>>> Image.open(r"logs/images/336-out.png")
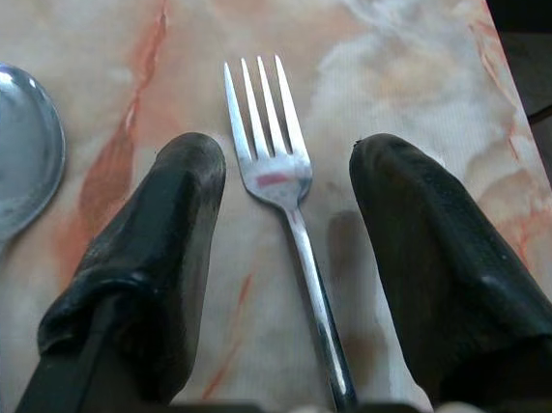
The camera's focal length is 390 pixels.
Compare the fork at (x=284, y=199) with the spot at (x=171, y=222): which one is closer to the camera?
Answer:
The nearer one is the spot at (x=171, y=222).
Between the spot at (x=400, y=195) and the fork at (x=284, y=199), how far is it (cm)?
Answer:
Approximately 4.9 centimetres.
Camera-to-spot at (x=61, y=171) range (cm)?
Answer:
Around 12.3 centimetres.
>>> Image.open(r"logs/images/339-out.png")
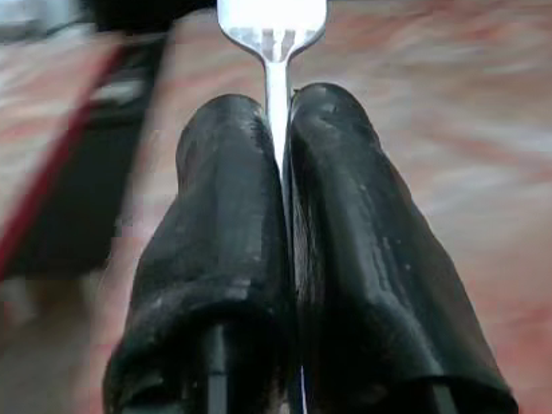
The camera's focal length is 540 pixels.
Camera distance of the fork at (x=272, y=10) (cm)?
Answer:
Close to 11.2 centimetres.
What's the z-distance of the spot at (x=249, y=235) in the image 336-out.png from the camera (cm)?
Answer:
That's 11.6 centimetres.
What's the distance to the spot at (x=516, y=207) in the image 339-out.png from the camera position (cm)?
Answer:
Roughly 31.3 centimetres from the viewpoint.
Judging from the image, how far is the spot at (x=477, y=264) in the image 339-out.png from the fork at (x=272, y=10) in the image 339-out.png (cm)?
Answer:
About 20.4 centimetres, straight-line.
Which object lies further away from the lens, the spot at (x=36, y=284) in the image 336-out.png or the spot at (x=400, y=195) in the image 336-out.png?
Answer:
The spot at (x=36, y=284) in the image 336-out.png is the farther one.
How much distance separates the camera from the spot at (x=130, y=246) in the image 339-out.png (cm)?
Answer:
Roughly 29.9 centimetres.
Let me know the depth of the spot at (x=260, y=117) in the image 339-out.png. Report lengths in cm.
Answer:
9.3 centimetres or so.
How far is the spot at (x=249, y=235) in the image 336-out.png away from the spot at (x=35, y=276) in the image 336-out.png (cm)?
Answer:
Estimated: 6.2 centimetres.
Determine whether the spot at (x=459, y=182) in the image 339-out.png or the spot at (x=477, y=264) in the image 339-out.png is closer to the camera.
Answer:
The spot at (x=477, y=264) in the image 339-out.png, by the look of it.
